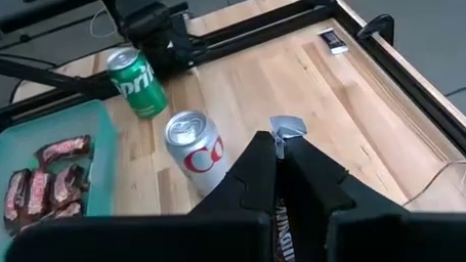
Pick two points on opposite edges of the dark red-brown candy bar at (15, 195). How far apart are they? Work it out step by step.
Real span ≈ 9.2 cm
Edges: (7, 230), (22, 169)
Span in the image = √((22 - 7)² + (230 - 169)²) = 63 px
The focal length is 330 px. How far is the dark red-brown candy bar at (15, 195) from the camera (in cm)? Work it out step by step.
Depth = focal length · real span / span in the image = 330 · 9.2 / 63 = 48.2 cm
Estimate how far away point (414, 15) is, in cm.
197.5
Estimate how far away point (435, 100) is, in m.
0.480
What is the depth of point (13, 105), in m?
0.692
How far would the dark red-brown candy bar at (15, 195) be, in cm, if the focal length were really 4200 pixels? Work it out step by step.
Depth = focal length · real span / span in the image = 4200 · 9.2 / 63 = 613.3 cm
